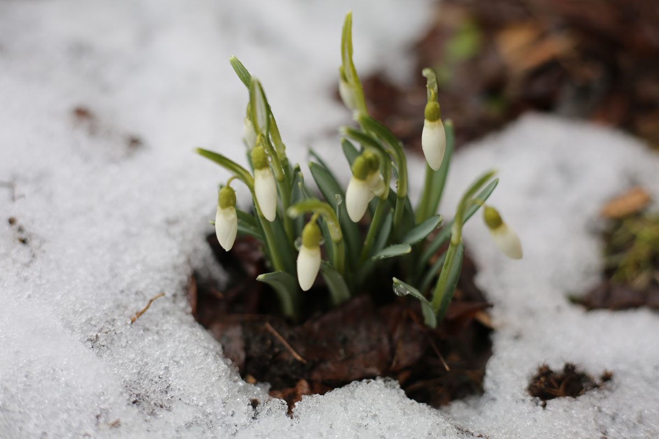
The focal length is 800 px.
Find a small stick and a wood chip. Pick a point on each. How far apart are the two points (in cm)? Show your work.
Small stick: at (284, 343), depth ≈ 28.9 cm
Wood chip: at (626, 204), depth ≈ 37.6 cm
Difference across the image ≈ 16.4 cm
Depth difference = 37.6 - 28.9 = 8.7 cm
Total distance = √(difference across the image² + depth difference²) = √(16.4² + 8.7²) = 18.6 cm
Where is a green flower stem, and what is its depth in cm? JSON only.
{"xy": [454, 244], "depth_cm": 25.7}
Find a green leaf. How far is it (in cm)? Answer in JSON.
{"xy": [437, 179], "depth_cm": 30.0}
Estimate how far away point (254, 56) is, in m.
0.43
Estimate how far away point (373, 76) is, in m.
0.45
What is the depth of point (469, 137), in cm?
41.1
